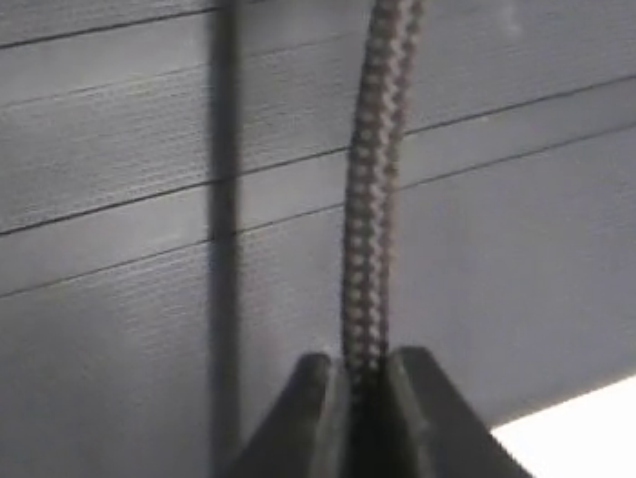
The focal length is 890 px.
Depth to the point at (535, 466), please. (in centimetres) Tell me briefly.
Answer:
The point at (535, 466) sits 27.7 centimetres from the camera.
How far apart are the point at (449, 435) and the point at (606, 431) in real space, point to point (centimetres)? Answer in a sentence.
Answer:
The point at (449, 435) and the point at (606, 431) sit about 21.2 centimetres from each other.
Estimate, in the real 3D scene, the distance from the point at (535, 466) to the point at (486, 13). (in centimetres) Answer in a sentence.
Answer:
Taking depth into account, the point at (535, 466) and the point at (486, 13) are 14.0 centimetres apart.
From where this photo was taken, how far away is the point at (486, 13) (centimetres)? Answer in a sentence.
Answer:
Measured from the camera, the point at (486, 13) is 22.2 centimetres away.
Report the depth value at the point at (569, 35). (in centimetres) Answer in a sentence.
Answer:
The camera sees the point at (569, 35) at a depth of 22.7 centimetres.
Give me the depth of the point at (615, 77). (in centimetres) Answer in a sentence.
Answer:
The distance from the camera to the point at (615, 77) is 22.9 centimetres.
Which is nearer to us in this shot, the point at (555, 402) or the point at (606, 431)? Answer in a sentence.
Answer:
Between the point at (555, 402) and the point at (606, 431), the one more in the foreground is the point at (555, 402).
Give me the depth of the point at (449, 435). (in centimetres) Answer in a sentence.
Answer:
In camera coordinates, the point at (449, 435) has a depth of 9.2 centimetres.
